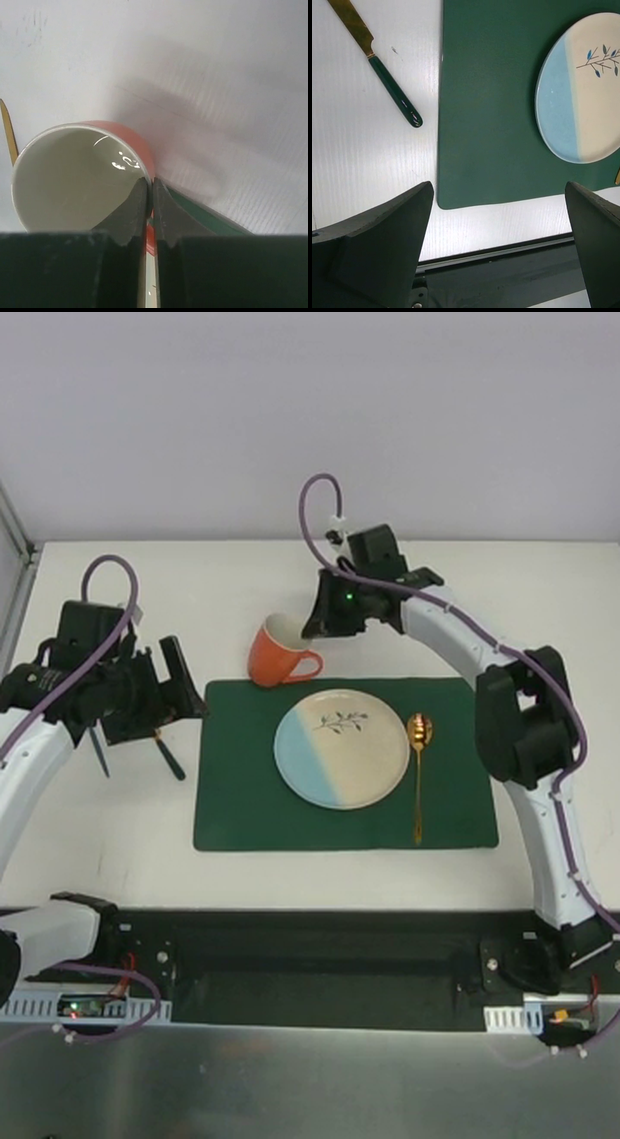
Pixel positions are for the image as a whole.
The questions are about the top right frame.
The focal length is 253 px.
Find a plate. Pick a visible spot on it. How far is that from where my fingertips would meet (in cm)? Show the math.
Where the fingertips would meet: pixel (498, 187), depth ≈ 14.9 cm
Plate: pixel (592, 86), depth ≈ 35.1 cm
Forward = object depth − fingertip depth = 35.1 − 14.9 = 20.2 cm
Right of the fingertips ≈ 13.0 cm
Down from the fingertips ≈ -11.7 cm
Straight-line distance = √(forward² + right² + down²) = √(20.2² + 13.0² + (-11.7)²) = 26.7 cm
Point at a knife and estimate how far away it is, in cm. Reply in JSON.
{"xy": [380, 64], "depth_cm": 24.3}
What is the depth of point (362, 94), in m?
0.250
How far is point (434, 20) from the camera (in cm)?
25.2
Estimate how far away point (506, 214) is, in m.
0.381
